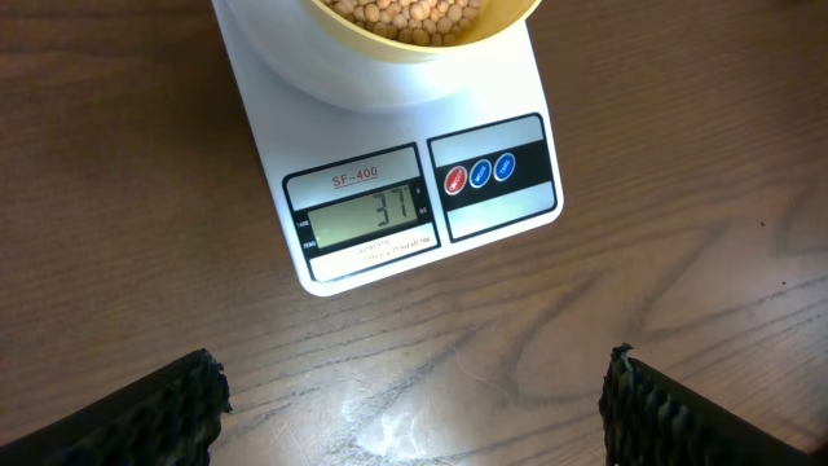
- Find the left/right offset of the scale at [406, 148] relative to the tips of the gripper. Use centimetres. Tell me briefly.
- Approximately 0.5 centimeters left.
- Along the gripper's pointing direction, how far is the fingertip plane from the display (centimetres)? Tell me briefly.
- 12.3 centimeters.
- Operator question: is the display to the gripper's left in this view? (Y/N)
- Y.
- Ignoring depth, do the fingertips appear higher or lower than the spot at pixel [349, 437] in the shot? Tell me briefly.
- The fingertips are higher in the shot.
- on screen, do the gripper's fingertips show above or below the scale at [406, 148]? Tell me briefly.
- The gripper's fingertips appear below the scale at [406, 148] in the picture.
